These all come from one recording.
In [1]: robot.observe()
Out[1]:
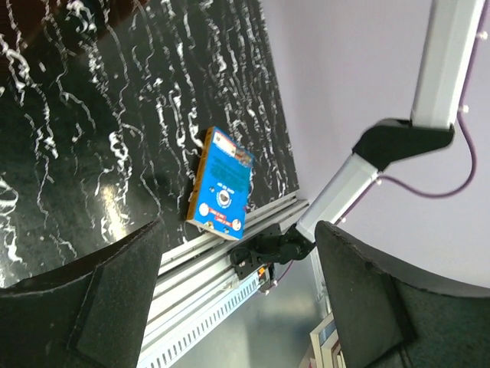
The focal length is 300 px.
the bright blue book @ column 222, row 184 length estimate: 20.1 cm
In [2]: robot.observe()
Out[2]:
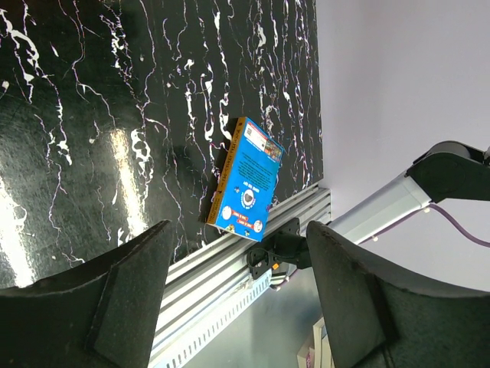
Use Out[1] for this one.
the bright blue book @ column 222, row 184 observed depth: 59.4 cm
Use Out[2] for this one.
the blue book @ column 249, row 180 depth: 54.2 cm
